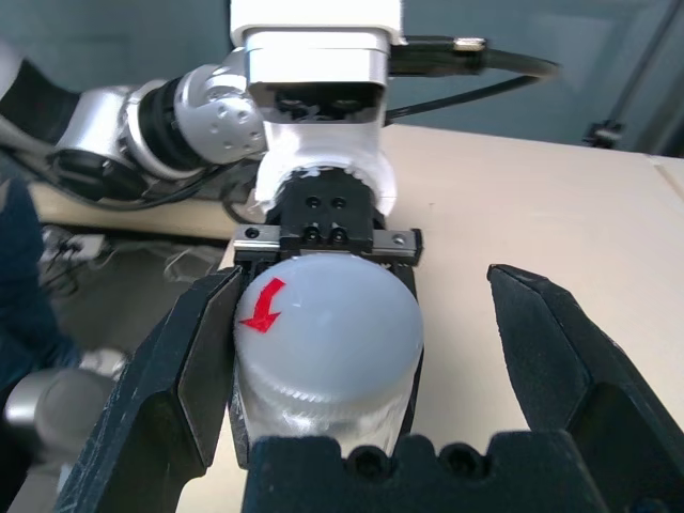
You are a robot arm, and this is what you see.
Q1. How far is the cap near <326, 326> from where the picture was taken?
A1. 0.111 m

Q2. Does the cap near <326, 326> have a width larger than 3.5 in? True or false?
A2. False

